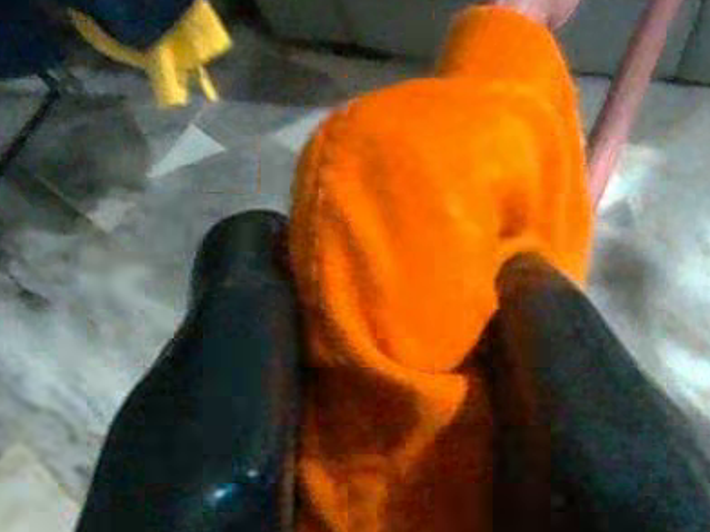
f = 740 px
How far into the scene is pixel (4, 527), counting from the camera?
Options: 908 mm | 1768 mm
908 mm

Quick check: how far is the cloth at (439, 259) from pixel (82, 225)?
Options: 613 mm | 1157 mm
1157 mm

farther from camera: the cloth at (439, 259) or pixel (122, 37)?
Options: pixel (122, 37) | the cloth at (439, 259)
pixel (122, 37)

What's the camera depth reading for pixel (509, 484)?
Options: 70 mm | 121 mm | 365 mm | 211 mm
70 mm

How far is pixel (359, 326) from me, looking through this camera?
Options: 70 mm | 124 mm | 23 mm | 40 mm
70 mm

